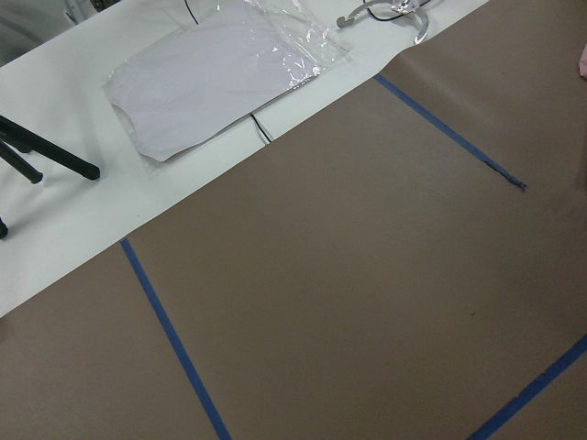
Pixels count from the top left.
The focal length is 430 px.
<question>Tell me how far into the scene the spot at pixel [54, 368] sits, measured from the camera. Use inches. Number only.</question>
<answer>18.3</answer>
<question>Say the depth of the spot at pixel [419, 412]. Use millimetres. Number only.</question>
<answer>386</answer>
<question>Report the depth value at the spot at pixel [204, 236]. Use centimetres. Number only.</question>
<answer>51.6</answer>
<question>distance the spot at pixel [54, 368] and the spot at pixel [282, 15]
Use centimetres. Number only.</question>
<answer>73.7</answer>
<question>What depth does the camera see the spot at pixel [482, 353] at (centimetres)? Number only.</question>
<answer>40.2</answer>
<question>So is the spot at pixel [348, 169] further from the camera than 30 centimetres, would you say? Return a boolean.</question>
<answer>True</answer>
